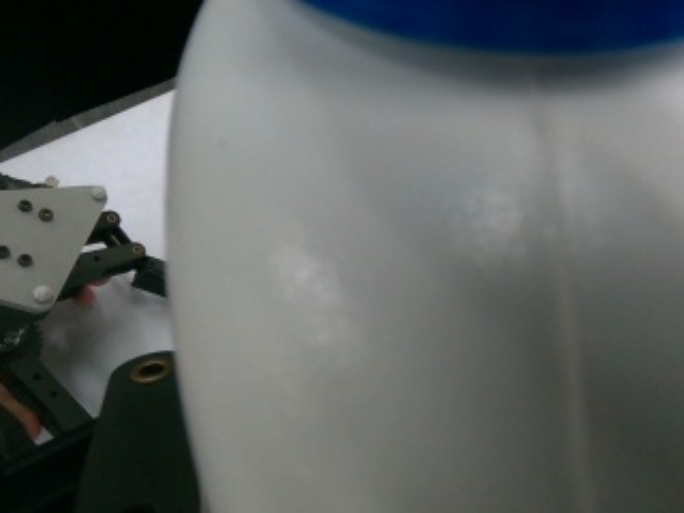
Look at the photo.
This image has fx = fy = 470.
| point [103, 268] camera depth | 9.9 in |
| point-to-point distance point [114, 259]–point [43, 266] | 3.1 in |
| range delta point [114, 259] minus point [39, 272] | 3.1 in |
| point [114, 152] depth estimate | 14.8 in |
| 3D distance between point [41, 246] and point [114, 152] | 8.8 in |
| lens-to-point [112, 159] distance | 14.6 in |
